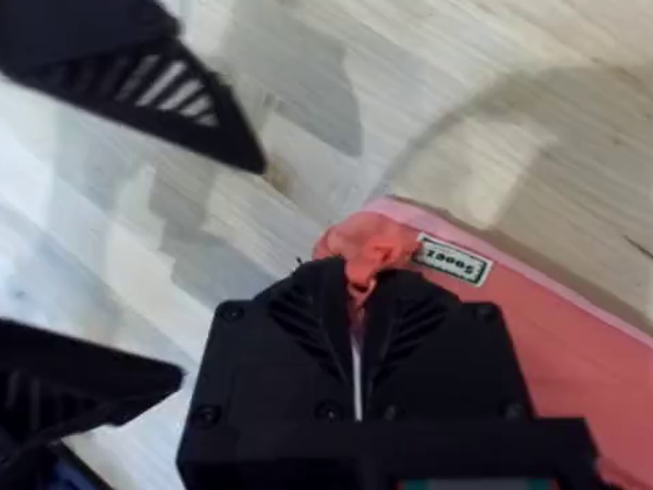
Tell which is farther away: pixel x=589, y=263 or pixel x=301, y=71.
pixel x=301, y=71

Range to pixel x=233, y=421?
134 mm

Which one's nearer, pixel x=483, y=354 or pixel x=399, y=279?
pixel x=483, y=354

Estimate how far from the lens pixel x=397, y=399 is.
137 mm

